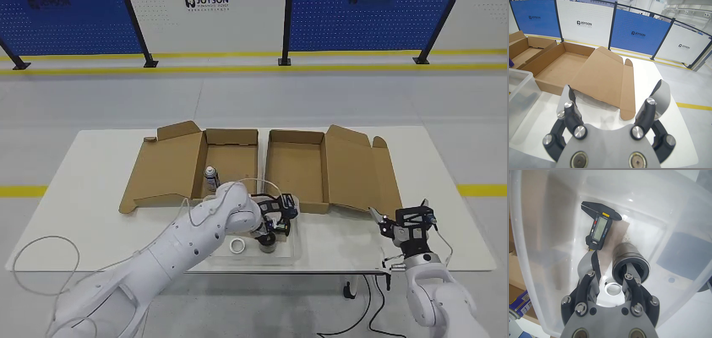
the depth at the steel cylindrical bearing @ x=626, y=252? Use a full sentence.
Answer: The steel cylindrical bearing @ x=626, y=252 has a depth from the camera of 11.4 centimetres.
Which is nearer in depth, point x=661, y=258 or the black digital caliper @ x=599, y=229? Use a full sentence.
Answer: Looking at point x=661, y=258 and the black digital caliper @ x=599, y=229, what sits nearer the lens is the black digital caliper @ x=599, y=229.
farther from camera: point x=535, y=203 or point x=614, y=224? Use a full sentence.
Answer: Measured from the camera, the farther of point x=535, y=203 and point x=614, y=224 is point x=614, y=224.
